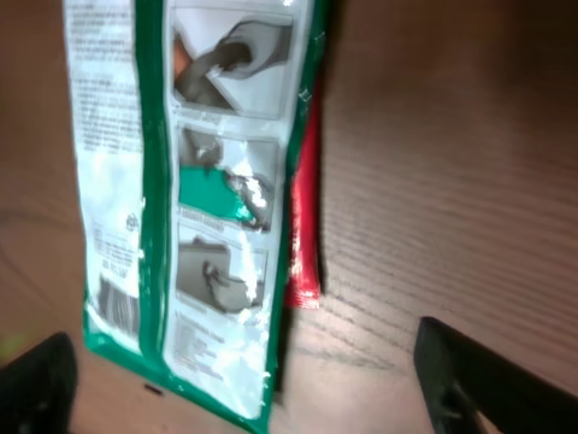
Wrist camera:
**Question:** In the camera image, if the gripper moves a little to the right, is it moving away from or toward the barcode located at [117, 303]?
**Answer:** away from

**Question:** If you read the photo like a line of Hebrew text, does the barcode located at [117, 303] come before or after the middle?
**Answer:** after

